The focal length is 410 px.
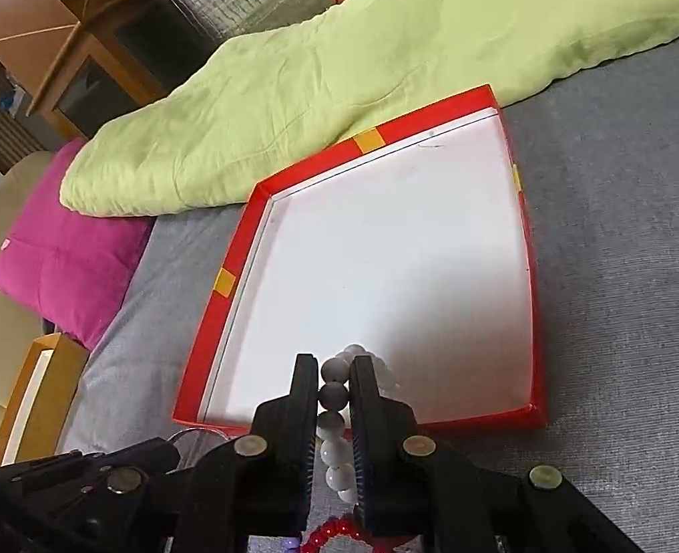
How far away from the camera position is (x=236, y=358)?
330mm

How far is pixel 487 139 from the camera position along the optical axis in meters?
0.299

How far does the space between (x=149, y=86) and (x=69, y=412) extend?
766mm

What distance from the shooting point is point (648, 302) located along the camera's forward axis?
6.47 inches

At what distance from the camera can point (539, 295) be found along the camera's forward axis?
8.14 inches

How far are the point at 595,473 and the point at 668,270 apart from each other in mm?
110

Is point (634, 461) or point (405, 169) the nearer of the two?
point (634, 461)

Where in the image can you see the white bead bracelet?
(335, 392)

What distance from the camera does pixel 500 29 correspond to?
11.66 inches

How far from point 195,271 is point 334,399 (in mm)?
390

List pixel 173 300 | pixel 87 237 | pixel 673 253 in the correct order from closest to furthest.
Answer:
pixel 673 253 < pixel 173 300 < pixel 87 237

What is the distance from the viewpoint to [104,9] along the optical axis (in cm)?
72.4

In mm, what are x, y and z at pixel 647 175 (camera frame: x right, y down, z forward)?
(195, -61, 199)

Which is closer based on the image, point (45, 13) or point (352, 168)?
point (352, 168)

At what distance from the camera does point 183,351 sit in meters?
0.392

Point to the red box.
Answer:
(530,322)

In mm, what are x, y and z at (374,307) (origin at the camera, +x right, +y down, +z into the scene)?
(23, 21, 269)

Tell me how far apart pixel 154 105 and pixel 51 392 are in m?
0.506

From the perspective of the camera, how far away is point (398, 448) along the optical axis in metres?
0.078
